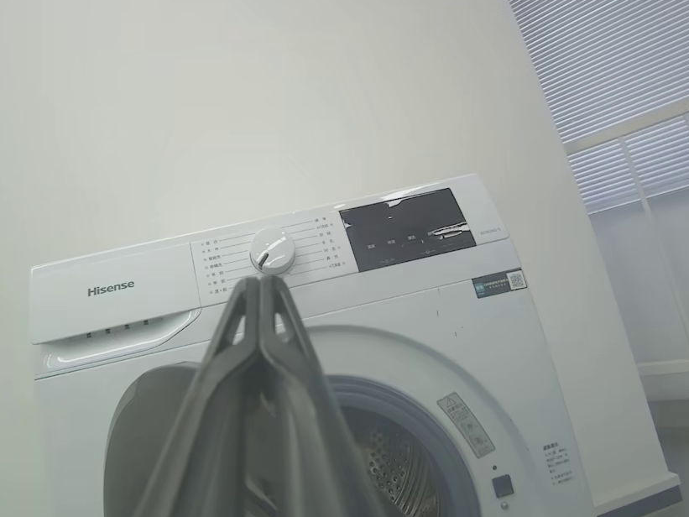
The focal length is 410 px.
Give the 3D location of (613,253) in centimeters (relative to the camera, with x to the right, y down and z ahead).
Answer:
(94.0, -1.9, 159.3)

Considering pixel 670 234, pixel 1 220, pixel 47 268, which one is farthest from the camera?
pixel 670 234

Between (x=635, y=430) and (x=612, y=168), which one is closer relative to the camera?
(x=635, y=430)

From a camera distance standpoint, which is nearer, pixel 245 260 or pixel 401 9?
pixel 245 260

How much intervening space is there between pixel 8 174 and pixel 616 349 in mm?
1738

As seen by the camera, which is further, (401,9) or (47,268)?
(401,9)

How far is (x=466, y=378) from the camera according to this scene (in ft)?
1.72

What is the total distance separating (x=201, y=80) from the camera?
3.726 ft

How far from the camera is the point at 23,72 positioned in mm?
1044

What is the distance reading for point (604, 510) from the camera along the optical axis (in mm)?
1128

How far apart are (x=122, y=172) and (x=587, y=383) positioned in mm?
1386

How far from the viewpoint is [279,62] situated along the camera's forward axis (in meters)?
1.19

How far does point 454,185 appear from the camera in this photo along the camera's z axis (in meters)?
0.57

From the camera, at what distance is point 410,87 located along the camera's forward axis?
1.25 m

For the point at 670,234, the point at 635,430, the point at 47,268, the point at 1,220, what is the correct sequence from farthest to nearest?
1. the point at 670,234
2. the point at 635,430
3. the point at 1,220
4. the point at 47,268

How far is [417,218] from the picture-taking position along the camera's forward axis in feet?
1.81

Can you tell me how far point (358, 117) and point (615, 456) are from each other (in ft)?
3.78

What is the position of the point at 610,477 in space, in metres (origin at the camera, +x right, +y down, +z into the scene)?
(0.693, 0.577, 1.167)

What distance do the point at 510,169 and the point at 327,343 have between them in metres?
0.97

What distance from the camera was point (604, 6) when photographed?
4.688 ft

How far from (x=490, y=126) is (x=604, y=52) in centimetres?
54.6

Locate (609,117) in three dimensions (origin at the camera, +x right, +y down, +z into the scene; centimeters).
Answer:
(86.7, -46.5, 148.1)

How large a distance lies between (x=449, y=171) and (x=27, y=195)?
1.17 meters
